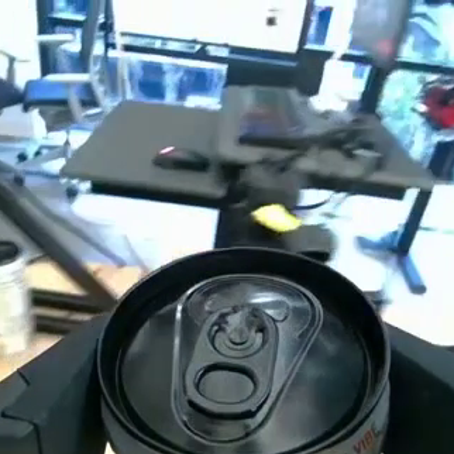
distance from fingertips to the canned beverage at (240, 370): 0.025 m.
